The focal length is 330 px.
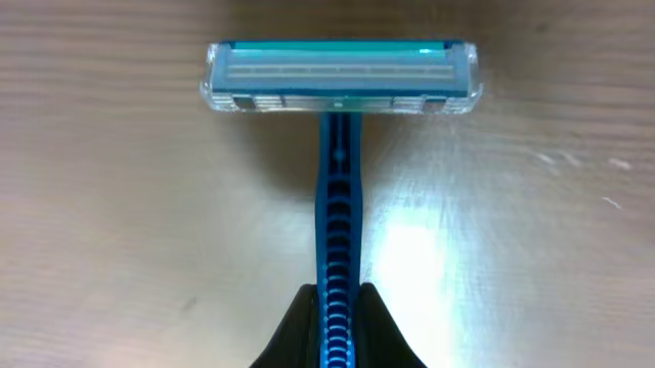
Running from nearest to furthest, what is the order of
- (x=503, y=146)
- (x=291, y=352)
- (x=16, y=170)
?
(x=291, y=352), (x=503, y=146), (x=16, y=170)

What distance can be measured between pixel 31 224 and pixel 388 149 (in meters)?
0.140

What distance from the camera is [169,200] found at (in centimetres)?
11.6

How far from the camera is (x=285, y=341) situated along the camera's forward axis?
0.065m

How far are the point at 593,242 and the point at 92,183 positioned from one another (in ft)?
0.559

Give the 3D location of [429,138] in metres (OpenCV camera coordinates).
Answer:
(0.029, -0.013, 0.096)

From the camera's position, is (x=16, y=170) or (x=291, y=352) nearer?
(x=291, y=352)

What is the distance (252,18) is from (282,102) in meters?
0.033

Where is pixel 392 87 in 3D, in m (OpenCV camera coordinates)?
(0.012, -0.019, 0.065)

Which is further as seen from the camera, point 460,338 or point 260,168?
point 460,338

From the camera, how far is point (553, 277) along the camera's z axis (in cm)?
11.4

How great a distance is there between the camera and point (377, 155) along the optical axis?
0.100 metres

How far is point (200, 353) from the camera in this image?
0.155 m

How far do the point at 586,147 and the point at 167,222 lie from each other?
0.137 metres

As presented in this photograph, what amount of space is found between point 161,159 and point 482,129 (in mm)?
100

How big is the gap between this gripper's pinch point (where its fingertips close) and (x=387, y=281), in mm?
35

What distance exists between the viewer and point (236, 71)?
2.64 inches

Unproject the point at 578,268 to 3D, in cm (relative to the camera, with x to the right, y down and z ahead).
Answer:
(8.4, 2.8, 11.1)

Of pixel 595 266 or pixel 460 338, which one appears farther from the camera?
pixel 460 338

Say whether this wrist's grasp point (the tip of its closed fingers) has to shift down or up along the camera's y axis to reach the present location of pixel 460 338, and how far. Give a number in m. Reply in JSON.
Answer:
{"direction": "down", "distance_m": 0.028}

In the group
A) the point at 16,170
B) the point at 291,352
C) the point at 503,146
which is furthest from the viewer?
the point at 16,170

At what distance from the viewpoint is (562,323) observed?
12.3 cm

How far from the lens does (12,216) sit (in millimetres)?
127

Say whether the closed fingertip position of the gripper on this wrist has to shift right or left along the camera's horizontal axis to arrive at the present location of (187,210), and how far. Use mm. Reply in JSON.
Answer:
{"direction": "left", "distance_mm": 49}

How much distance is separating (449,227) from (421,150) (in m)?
0.029

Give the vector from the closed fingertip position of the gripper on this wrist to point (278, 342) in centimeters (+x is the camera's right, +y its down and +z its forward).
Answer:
(-0.9, -0.3, -3.1)

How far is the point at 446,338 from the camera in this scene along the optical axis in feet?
0.436
